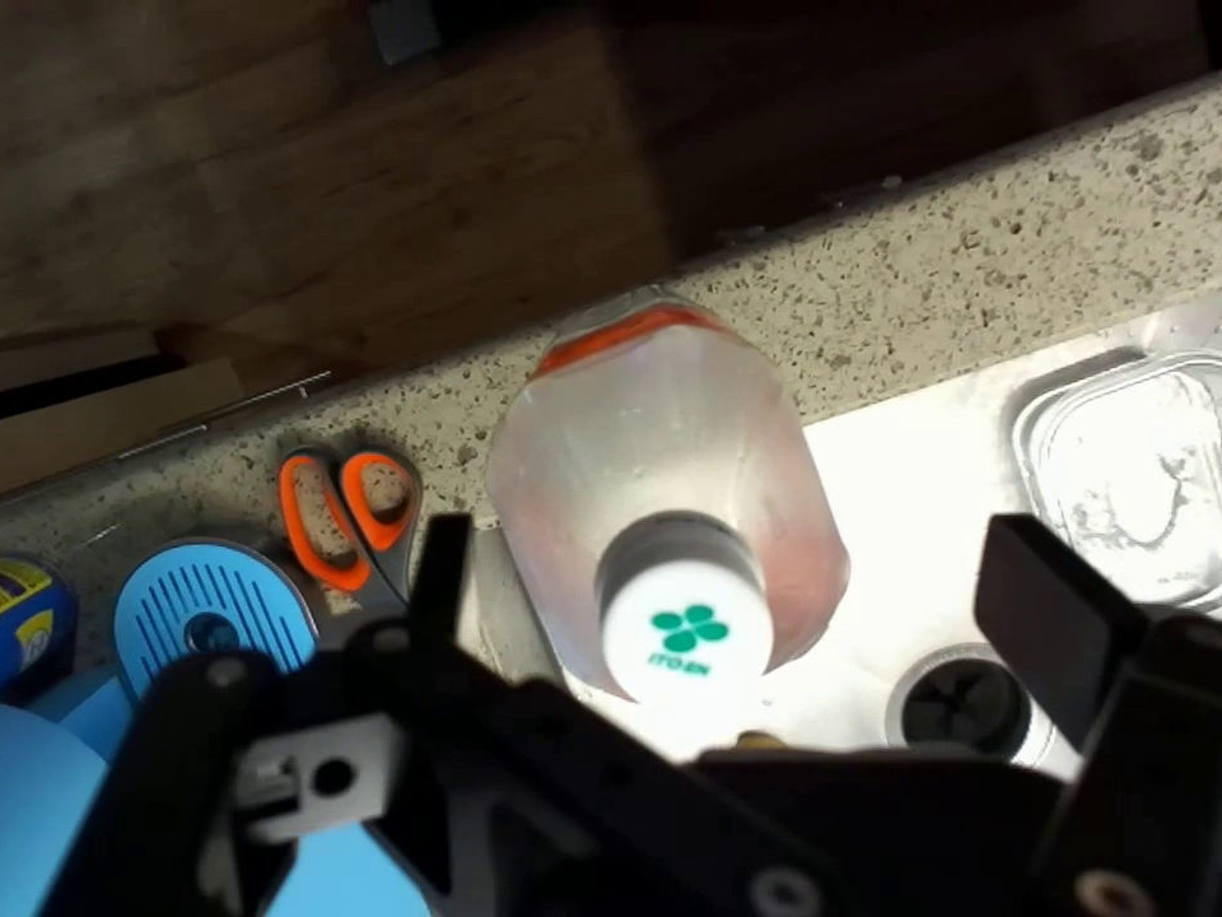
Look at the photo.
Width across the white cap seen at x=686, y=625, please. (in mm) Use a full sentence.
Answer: A grasp on the white cap seen at x=686, y=625 requires a jaw opening of about 27 mm.
